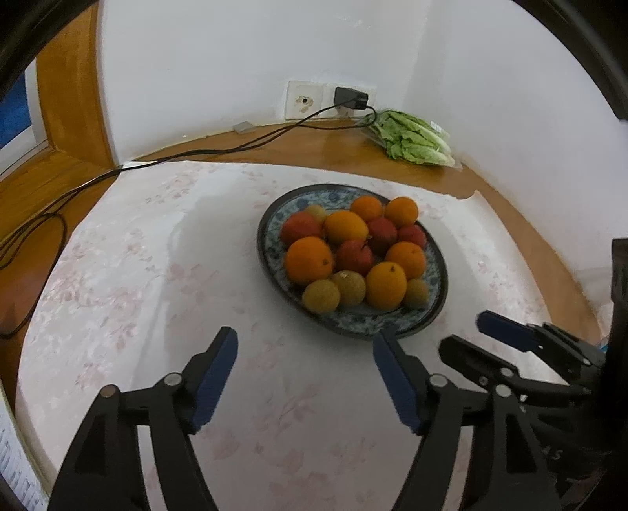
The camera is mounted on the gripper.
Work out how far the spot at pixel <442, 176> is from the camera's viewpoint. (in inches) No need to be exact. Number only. 16
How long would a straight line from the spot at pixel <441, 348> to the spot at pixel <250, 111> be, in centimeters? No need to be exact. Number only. 46
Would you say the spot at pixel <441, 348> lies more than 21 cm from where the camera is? no
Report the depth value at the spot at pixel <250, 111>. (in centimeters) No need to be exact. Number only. 37
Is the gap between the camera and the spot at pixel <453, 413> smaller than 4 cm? no
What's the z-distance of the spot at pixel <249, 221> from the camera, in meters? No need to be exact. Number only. 0.22
